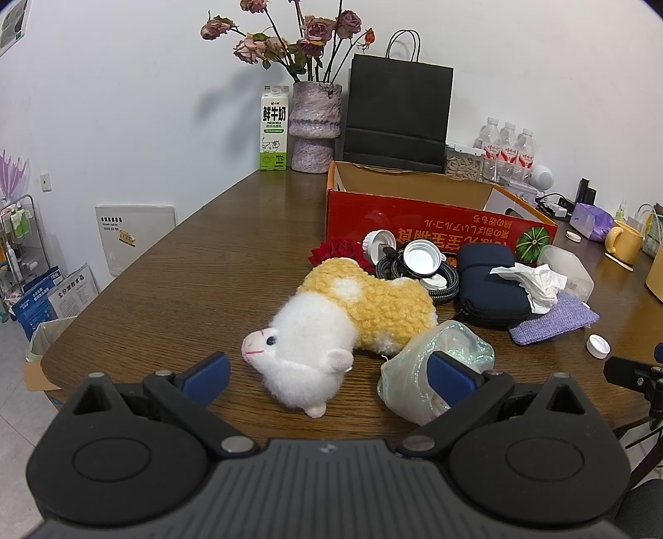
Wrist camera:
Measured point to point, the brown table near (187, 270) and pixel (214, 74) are 75.7 cm apart.
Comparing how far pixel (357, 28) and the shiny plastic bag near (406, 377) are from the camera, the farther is pixel (357, 28).
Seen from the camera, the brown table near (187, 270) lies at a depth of 31.6 cm.
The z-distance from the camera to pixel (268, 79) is 74.1 cm.
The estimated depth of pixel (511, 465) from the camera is 4.6 cm.
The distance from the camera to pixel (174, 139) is 84.5 cm.
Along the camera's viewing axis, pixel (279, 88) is 69.5 cm out.
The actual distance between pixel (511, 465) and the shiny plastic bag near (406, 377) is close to 10.8 cm.
